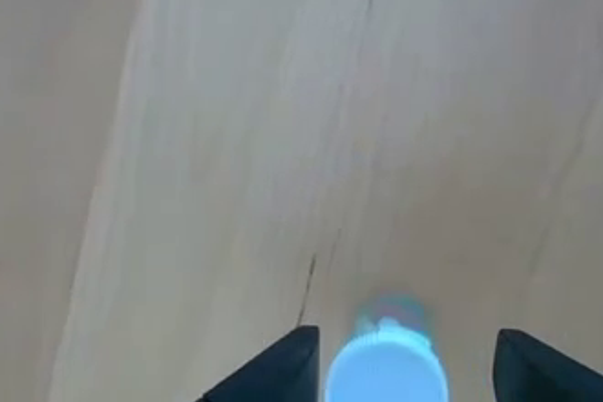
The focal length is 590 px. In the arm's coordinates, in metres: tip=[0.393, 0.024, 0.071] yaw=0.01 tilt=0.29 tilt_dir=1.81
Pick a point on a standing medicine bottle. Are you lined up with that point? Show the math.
Standing medicine bottle: pixel (388, 391)
Where the gripper would land: (409, 346)
Offset right in the picture ~ -0.005 m
Offset up in the picture ~ -0.009 m
Picture right, in the arm's axes = (cos(yaw), sin(yaw)) = (cos(0.01), sin(0.01)) = (1.000, 0.010)
Picture up, in the arm's axes = (-sin(yaw), cos(yaw)) = (-0.010, 1.000)
Move = offset right * picture right + offset up * picture up = -0.005 * (1.000, 0.010) + (-0.009) * (-0.010, 1.000) = (-0.005, -0.009) m
Goal = tip + move = (0.393, 0.024) + (-0.005, -0.009) = (0.388, 0.015) m
Distance to move = sqrt((-0.005)**2 + (-0.009)**2) = 0.010 m
Lined up (within 0.02 m)? 0.010 < 0.02, so yes
